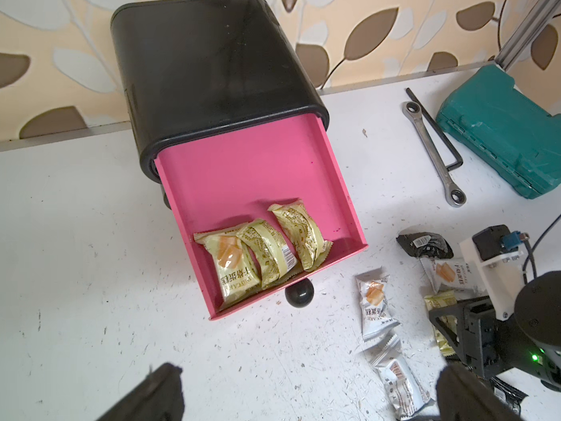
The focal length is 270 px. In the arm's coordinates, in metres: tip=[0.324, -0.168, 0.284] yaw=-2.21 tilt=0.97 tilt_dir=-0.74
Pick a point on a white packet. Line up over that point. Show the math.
White packet: at (408, 395)
Where the gripper would land: (280, 377)
Error right in the image: about 0.156 m
Error up in the image: about -0.019 m
Image right, in the arm's axes = (cos(yaw), sin(yaw)) = (cos(-2.21), sin(-2.21)) = (-0.597, -0.803)
Image up, in the arm's axes = (-sin(yaw), cos(yaw)) = (0.803, -0.597)
Move = error right * image right + error up * image up = 0.156 * (-0.597, -0.803) + (-0.019) * (0.803, -0.597) = (-0.108, -0.114) m
New position = tip + move = (0.324, -0.168) + (-0.108, -0.114) = (0.216, -0.282) m
Length of the move = sqrt((-0.108)^2 + (-0.114)^2) = 0.157 m
Lined up already (within 0.02 m)? 0.157 >= 0.02, so no
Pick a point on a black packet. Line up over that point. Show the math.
Black packet: at (424, 243)
Where the gripper would land: (280, 377)
Error right in the image: about 0.201 m
Error up in the image: about 0.163 m
Image right, in the arm's axes = (cos(yaw), sin(yaw)) = (cos(-2.21), sin(-2.21)) = (-0.597, -0.803)
Image up, in the arm's axes = (-sin(yaw), cos(yaw)) = (0.803, -0.597)
Move = error right * image right + error up * image up = 0.201 * (-0.597, -0.803) + 0.163 * (0.803, -0.597) = (0.011, -0.259) m
New position = tip + move = (0.324, -0.168) + (0.011, -0.259) = (0.335, -0.427) m
Length of the move = sqrt(0.011^2 + (-0.259)^2) = 0.259 m
Lined up already (within 0.02 m)? 0.259 >= 0.02, so no
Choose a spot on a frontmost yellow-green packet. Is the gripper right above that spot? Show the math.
Frontmost yellow-green packet: at (301, 230)
Where the gripper would land: (280, 377)
Error right in the image: about 0.010 m
Error up in the image: about 0.129 m
Image right, in the arm's axes = (cos(yaw), sin(yaw)) = (cos(-2.21), sin(-2.21)) = (-0.597, -0.803)
Image up, in the arm's axes = (-sin(yaw), cos(yaw)) = (0.803, -0.597)
Move = error right * image right + error up * image up = 0.010 * (-0.597, -0.803) + 0.129 * (0.803, -0.597) = (0.098, -0.085) m
New position = tip + move = (0.324, -0.168) + (0.098, -0.085) = (0.422, -0.253) m
Length of the move = sqrt(0.098^2 + (-0.085)^2) = 0.130 m
Lined up (within 0.02 m)? 0.130 >= 0.02, so no
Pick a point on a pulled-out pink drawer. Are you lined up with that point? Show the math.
Pulled-out pink drawer: at (226, 175)
Where the gripper would land: (280, 377)
Error right in the image: about -0.075 m
Error up in the image: about 0.183 m
Image right, in the arm's axes = (cos(yaw), sin(yaw)) = (cos(-2.21), sin(-2.21)) = (-0.597, -0.803)
Image up, in the arm's axes = (-sin(yaw), cos(yaw)) = (0.803, -0.597)
Move = error right * image right + error up * image up = -0.075 * (-0.597, -0.803) + 0.183 * (0.803, -0.597) = (0.192, -0.049) m
New position = tip + move = (0.324, -0.168) + (0.192, -0.049) = (0.516, -0.217) m
Length of the move = sqrt(0.192^2 + (-0.049)^2) = 0.198 m
Lined up (within 0.02 m)? 0.198 >= 0.02, so no
